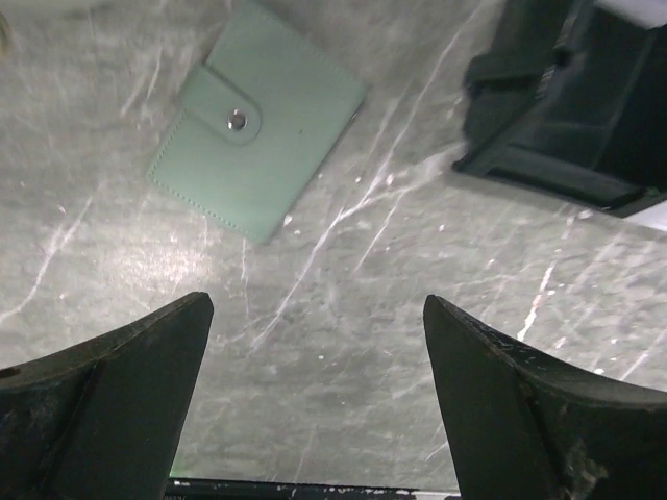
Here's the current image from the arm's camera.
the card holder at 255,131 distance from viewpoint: 23 centimeters
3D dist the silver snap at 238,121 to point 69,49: 9 centimeters
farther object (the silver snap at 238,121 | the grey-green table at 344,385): The grey-green table
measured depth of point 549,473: 7 centimeters
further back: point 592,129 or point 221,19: Point 592,129
